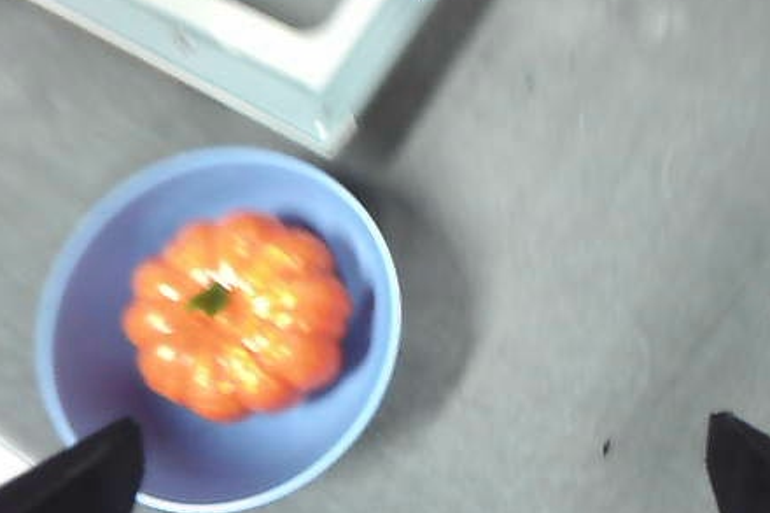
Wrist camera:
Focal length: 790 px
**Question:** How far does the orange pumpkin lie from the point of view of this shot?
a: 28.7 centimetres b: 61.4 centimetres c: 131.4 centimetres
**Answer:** a: 28.7 centimetres

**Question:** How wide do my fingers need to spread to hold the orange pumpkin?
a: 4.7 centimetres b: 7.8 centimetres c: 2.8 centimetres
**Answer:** b: 7.8 centimetres

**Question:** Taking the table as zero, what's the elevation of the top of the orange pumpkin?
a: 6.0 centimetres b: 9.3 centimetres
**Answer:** a: 6.0 centimetres

